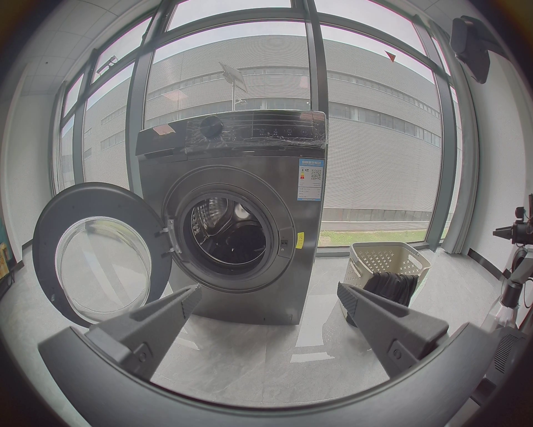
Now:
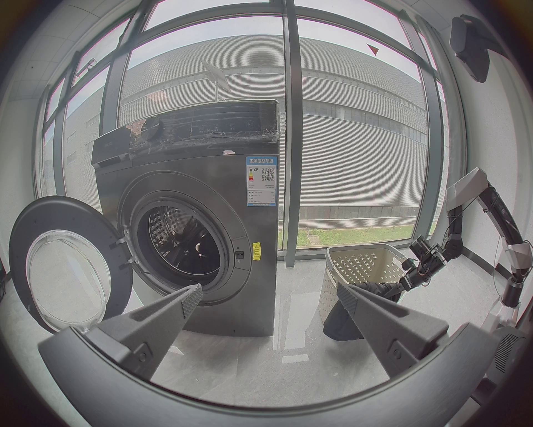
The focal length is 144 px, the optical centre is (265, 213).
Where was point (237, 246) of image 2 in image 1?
[283, 236]
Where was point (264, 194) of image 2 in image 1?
[311, 191]
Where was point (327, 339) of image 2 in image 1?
[348, 327]
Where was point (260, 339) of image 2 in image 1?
[286, 327]
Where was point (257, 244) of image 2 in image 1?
[301, 234]
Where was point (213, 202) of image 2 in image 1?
[267, 196]
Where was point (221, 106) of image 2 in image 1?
[279, 114]
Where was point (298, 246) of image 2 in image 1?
[318, 244]
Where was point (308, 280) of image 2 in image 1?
[328, 275]
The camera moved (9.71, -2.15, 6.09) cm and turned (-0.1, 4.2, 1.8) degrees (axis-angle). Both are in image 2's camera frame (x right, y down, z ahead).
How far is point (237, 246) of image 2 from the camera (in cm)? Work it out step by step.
Match in image 1: (283, 236)
Lens distortion: small
Corrected for the turn = (283, 236) rotated by (0.1, -4.2, -1.8) degrees = (273, 235)
Disparity in x = 273 − 237 = 36 px
Pixels from centre = 273 − 265 = 8 px
Depth = (focal length × move right − pixels from centre × move ahead) ÷ disparity = (144 × 9.71 − 8 × 6.09) ÷ 36 = (1398.24 − 48.72) ÷ 36 = 1349.52 ÷ 36 = 37.5 cm
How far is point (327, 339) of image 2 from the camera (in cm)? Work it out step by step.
Match in image 1: (348, 327)
Lens distortion: too large to triangulate
Depth ≈ 49.0 cm
